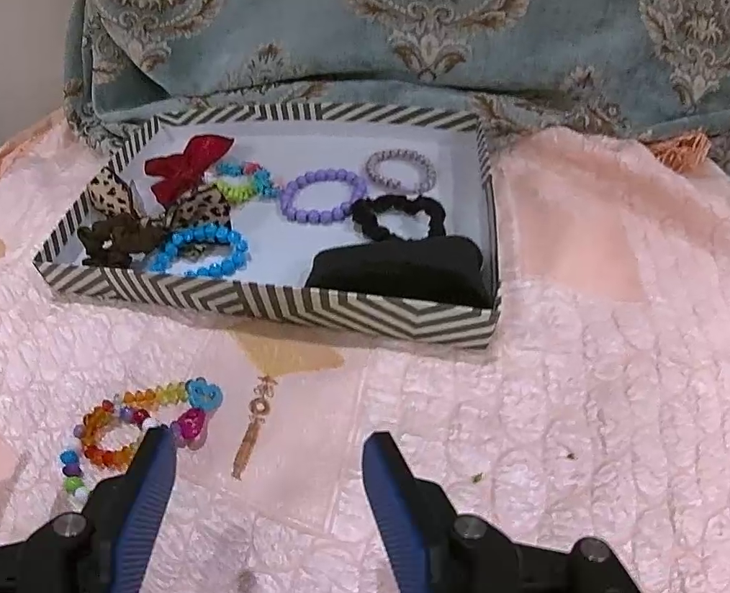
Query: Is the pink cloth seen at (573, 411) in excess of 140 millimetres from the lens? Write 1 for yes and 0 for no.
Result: 1
